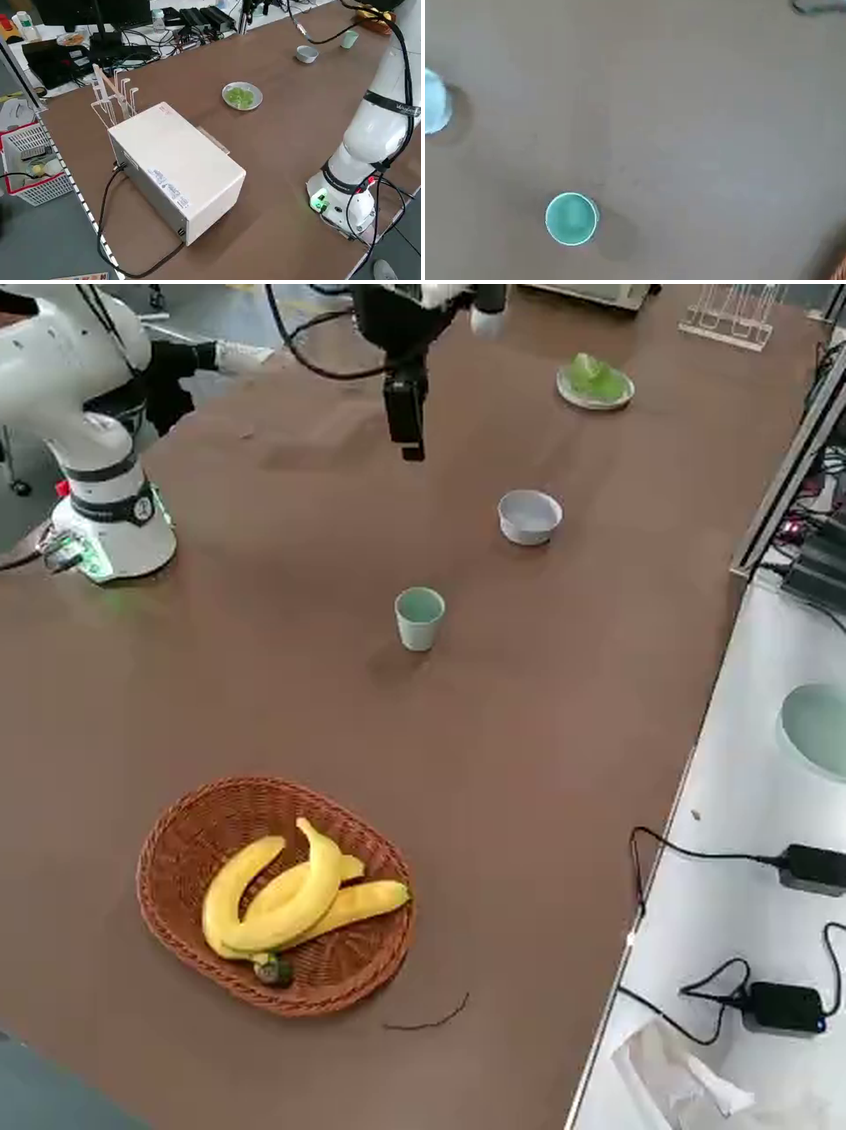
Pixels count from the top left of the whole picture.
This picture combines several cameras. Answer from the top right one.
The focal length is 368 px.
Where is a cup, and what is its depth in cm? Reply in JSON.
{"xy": [571, 218], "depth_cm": 59.9}
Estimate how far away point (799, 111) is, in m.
0.550
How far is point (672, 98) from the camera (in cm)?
59.2
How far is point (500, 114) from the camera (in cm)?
65.2
